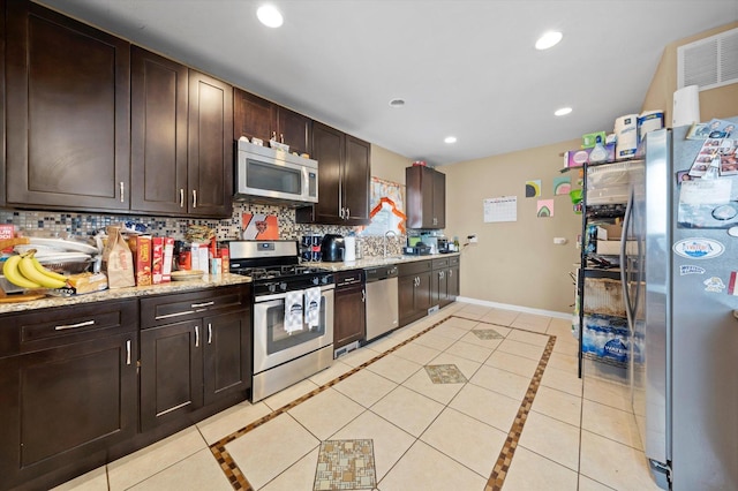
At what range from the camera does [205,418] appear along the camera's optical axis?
69.2 inches

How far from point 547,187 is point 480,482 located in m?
3.97

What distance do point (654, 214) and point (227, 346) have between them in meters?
2.58

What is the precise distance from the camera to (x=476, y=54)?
2023mm

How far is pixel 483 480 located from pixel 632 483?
0.73m

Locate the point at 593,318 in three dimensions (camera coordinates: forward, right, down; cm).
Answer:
(229, 196, 64)

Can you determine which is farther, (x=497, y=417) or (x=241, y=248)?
(x=241, y=248)

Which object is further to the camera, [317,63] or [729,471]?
[317,63]

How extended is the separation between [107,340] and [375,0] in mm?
2407

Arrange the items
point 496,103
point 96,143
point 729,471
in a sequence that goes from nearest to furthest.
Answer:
point 729,471
point 96,143
point 496,103

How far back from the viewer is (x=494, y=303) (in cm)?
451

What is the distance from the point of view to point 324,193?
114 inches

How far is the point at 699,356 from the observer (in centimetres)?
121

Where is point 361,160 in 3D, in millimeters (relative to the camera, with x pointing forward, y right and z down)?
(3314, -94, -1067)

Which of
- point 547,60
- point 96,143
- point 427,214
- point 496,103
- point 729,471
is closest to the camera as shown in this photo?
point 729,471

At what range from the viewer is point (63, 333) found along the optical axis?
1.27m

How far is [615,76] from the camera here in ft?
7.49

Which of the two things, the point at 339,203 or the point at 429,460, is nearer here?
the point at 429,460

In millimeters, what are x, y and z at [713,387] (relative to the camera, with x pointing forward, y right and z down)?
(1187, 1552, 642)

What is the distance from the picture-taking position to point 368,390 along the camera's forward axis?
2098 mm

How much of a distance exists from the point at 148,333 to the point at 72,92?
143cm

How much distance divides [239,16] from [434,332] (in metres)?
3.46

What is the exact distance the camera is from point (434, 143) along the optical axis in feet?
12.9
